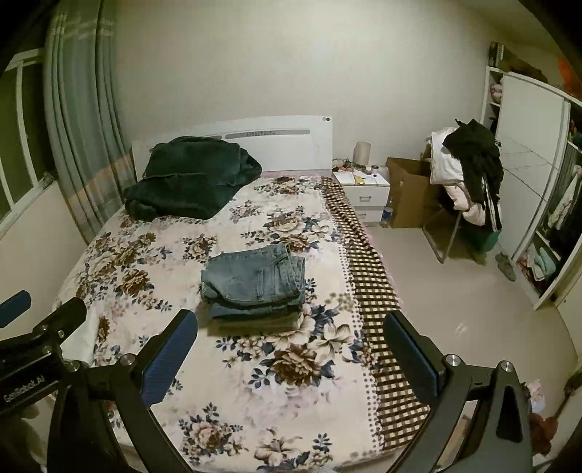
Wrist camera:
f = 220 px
How much farther from the camera is the spot at pixel (x=237, y=346) than the spot at pixel (x=234, y=419), in m? No need to be exact.

0.2 meters

Which is the closer of the two, the cardboard box at pixel (x=411, y=189) or the spot at pixel (x=437, y=156)?

the spot at pixel (x=437, y=156)

Checking: how far is the spot at pixel (x=237, y=346) from the nightstand at pixel (x=364, y=193), in m? No need to be exact.

1.6 meters

